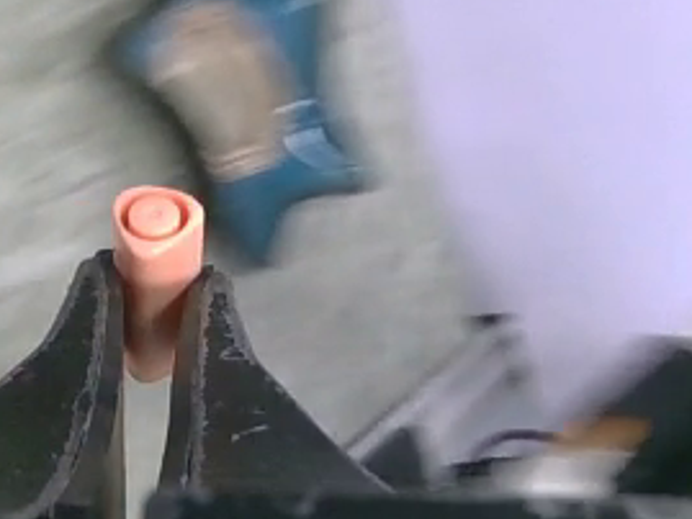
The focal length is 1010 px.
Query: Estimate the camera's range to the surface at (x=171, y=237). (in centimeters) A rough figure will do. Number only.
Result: 13
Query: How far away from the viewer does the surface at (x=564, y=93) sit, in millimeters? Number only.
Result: 780
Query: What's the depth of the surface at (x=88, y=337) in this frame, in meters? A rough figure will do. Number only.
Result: 0.11
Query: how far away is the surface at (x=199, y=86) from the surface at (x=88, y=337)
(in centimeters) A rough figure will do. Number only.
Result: 46
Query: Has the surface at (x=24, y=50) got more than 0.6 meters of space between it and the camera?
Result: No
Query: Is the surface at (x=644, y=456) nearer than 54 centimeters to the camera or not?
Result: Yes
